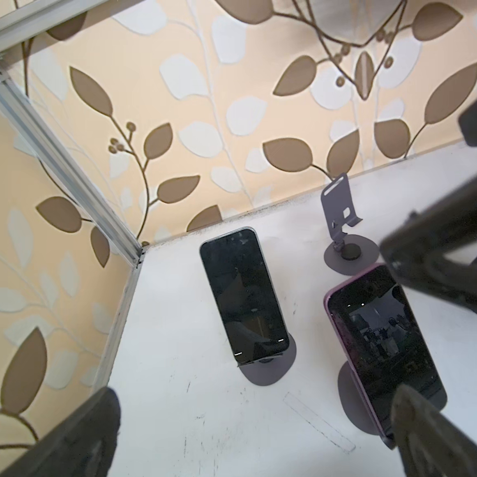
Lateral offset, tool tip to the phone stand at (352,252)?
Options: 0.162 meters to the right | 0.162 meters to the left
Answer: 0.162 meters to the right
What distance is the phone stand at (352,252) from the camera at?
Options: 0.454 meters | 0.154 meters | 0.317 meters | 0.221 meters
Answer: 0.454 meters
